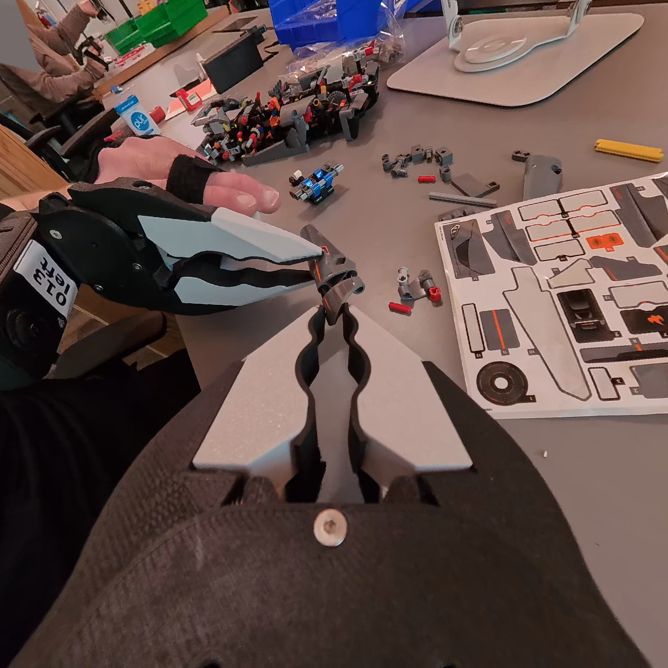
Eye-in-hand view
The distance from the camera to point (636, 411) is 5.0 inches.
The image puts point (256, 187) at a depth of 7.2 inches.
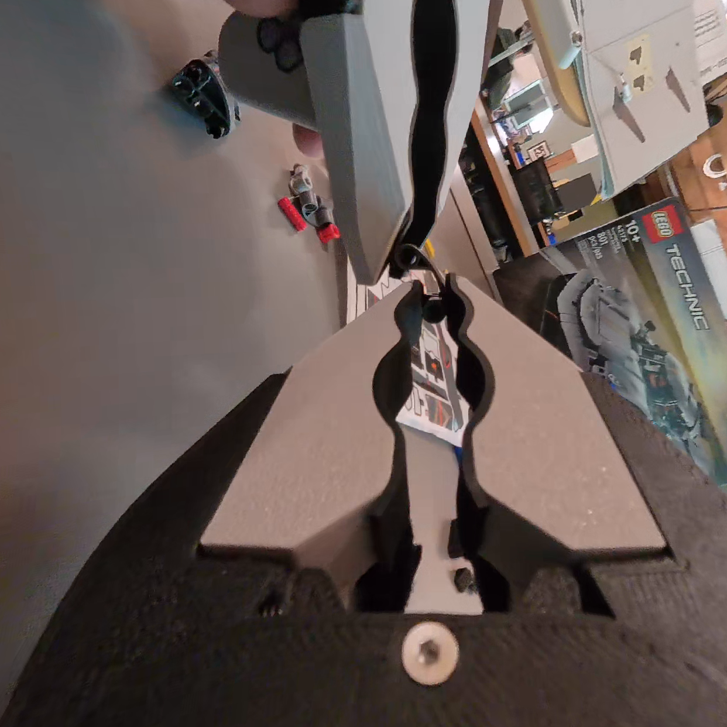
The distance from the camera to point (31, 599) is 3.8 inches.
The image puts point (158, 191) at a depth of 5.9 inches.
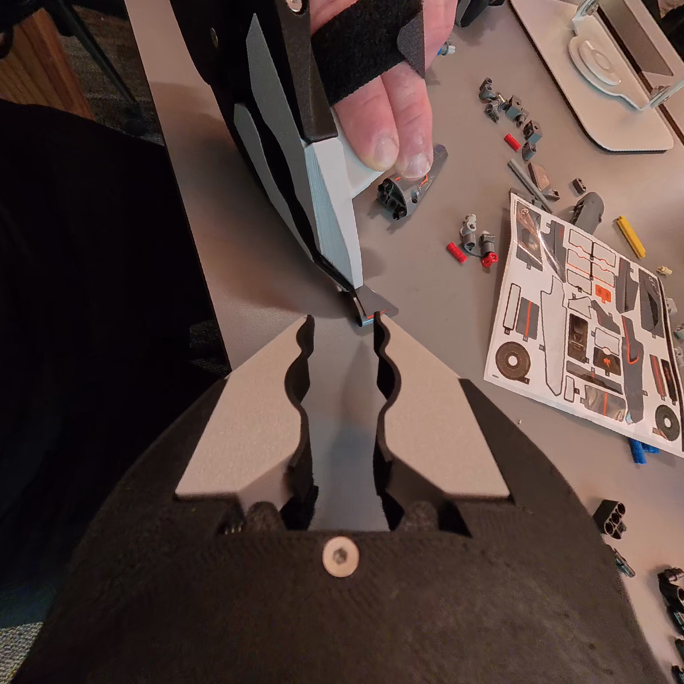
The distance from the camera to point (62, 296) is 8.2 inches.
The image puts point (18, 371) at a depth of 6.4 inches.
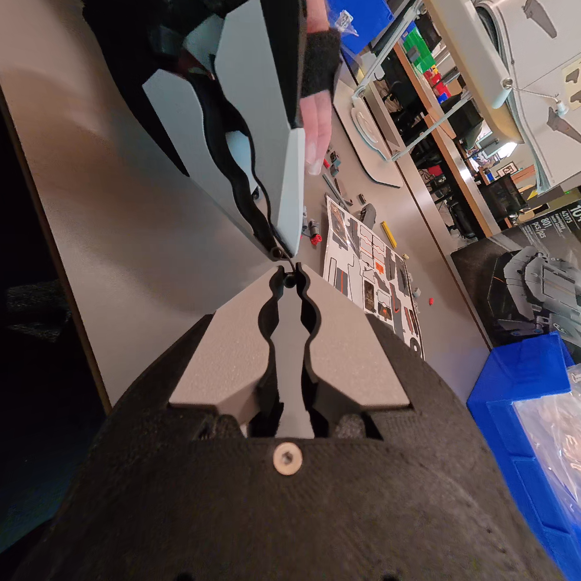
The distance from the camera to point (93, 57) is 5.9 inches.
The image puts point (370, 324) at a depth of 3.5 inches.
